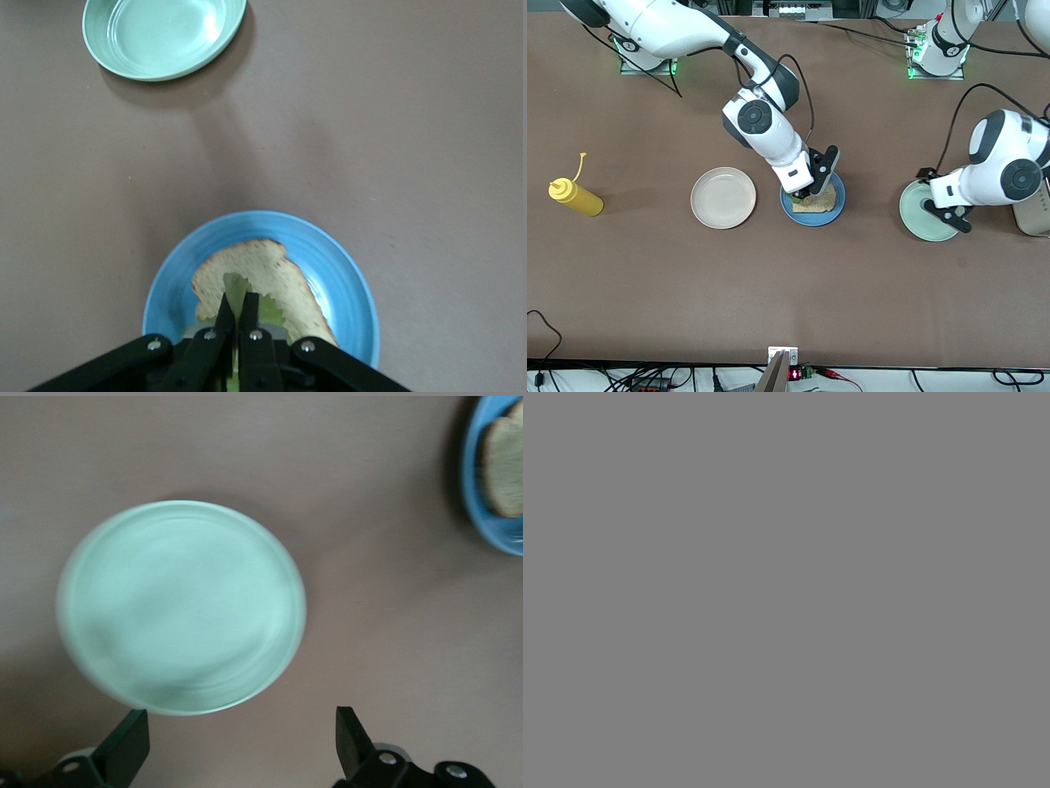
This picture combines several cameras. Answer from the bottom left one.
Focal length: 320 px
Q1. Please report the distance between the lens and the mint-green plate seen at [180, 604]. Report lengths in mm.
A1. ~284 millimeters.

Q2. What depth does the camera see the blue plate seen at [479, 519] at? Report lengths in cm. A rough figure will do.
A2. ~29 centimeters.

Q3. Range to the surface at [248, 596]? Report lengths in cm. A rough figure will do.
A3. ~29 centimeters.

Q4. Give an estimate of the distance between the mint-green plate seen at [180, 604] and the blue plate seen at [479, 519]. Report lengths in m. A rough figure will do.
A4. ~0.28 meters.

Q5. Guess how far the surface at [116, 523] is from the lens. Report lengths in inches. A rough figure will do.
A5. ~10 inches.

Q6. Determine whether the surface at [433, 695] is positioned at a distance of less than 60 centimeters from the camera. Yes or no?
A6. Yes.

